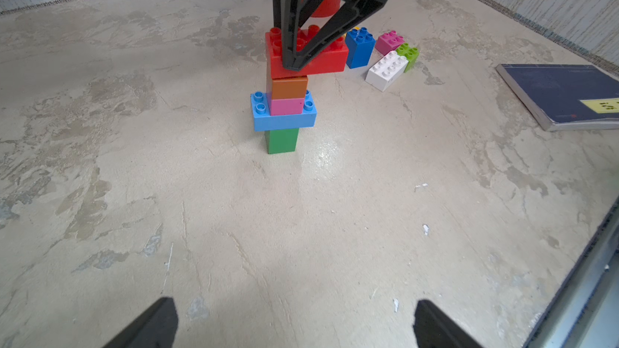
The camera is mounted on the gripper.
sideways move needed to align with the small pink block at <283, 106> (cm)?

Roughly 1.4 cm left.

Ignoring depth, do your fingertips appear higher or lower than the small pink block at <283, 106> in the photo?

In the photo, the fingertips appear lower than the small pink block at <283, 106>.

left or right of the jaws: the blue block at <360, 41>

I'm going with right.

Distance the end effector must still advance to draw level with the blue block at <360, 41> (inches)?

About 13.0 in, forward only.

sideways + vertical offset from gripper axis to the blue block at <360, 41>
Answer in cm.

Move the gripper 8.7 cm right and 8.1 cm up.

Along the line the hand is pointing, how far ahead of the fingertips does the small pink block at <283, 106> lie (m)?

It's 0.166 m.

